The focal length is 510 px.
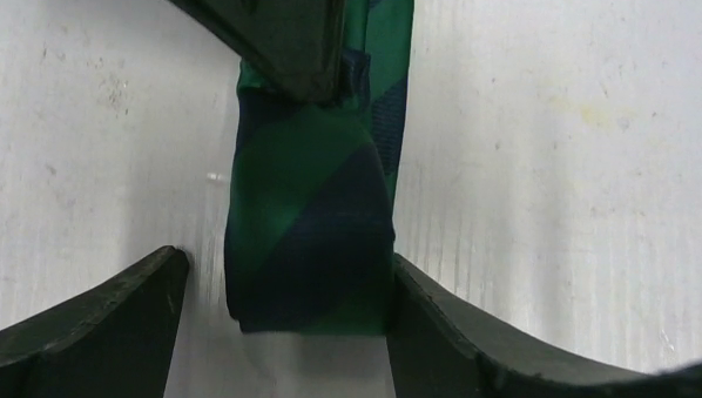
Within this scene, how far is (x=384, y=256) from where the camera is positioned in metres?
0.120

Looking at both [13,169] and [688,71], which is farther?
[688,71]

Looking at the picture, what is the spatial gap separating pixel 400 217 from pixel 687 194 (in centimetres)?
9.3

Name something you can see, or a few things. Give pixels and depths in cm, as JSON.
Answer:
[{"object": "small loose roll", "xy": [308, 234], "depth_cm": 11.5}]

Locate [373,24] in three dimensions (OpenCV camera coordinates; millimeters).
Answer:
(6, -53, 155)

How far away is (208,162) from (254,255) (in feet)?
0.165

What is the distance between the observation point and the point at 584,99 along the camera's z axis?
17.2cm

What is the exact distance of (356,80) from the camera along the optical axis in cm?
12.5

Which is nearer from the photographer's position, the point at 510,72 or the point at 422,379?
the point at 422,379

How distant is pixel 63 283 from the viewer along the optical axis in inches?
5.61

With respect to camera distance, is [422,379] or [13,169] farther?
[13,169]

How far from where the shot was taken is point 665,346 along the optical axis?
0.540ft

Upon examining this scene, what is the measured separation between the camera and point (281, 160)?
0.377 feet

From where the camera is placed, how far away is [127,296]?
0.099 m

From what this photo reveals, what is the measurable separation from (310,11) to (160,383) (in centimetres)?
9.5

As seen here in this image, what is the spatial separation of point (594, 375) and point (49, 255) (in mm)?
143

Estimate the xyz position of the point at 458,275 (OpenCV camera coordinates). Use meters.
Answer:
(0.032, 0.023, 0.159)

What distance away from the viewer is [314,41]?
0.375 feet
